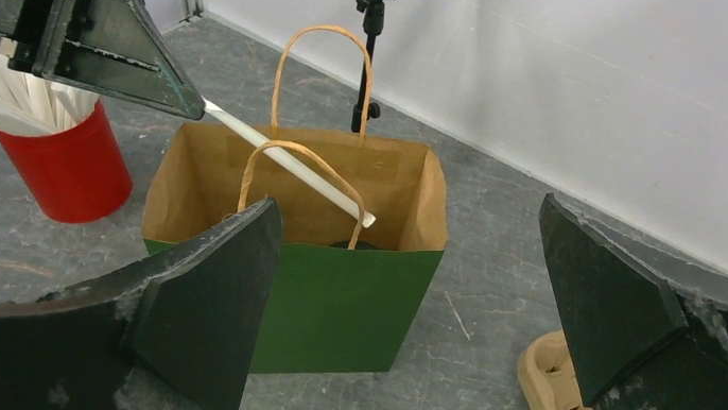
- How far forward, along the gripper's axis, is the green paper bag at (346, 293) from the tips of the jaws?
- approximately 2.7 inches
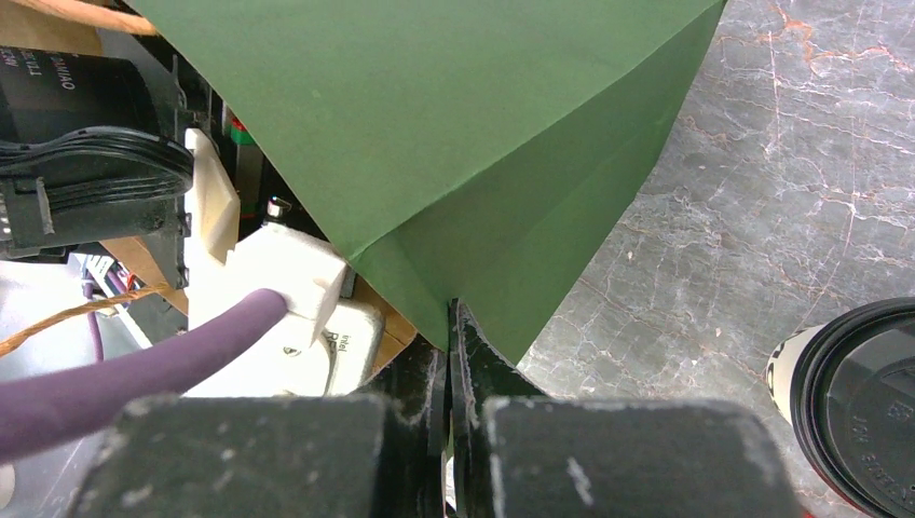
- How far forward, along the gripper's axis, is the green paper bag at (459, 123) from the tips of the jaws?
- approximately 1.1 inches
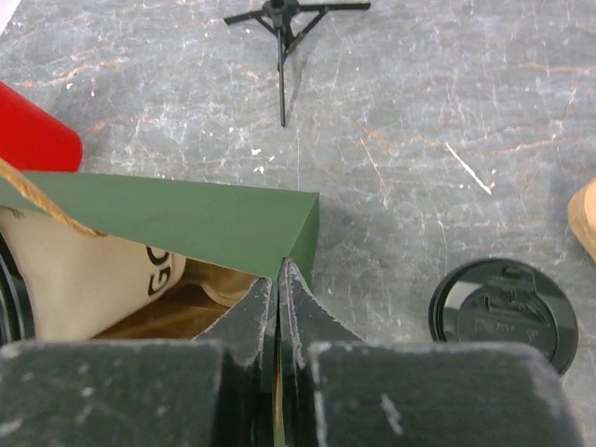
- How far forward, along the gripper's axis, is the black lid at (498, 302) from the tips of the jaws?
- approximately 1.8 inches
